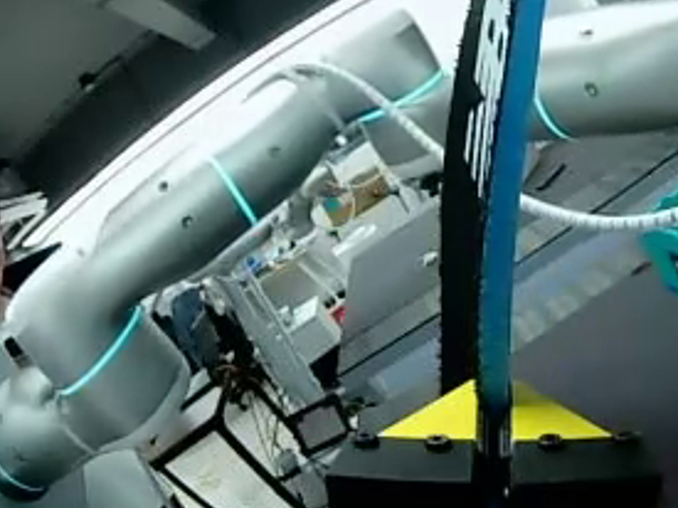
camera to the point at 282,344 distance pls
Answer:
229.5 cm
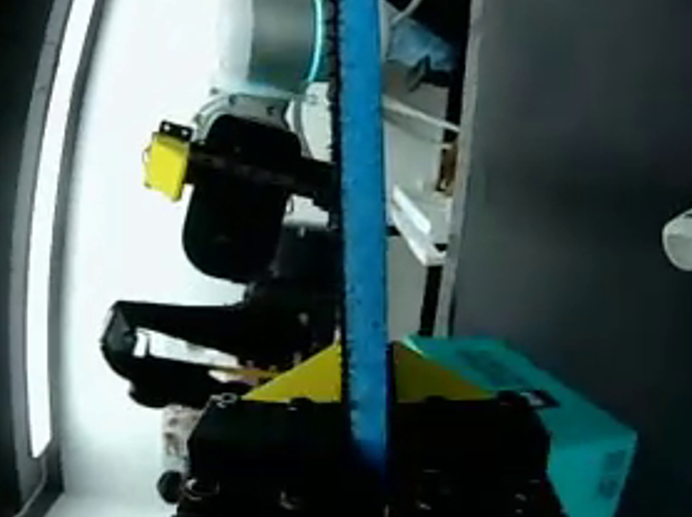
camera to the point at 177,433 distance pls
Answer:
331.4 cm
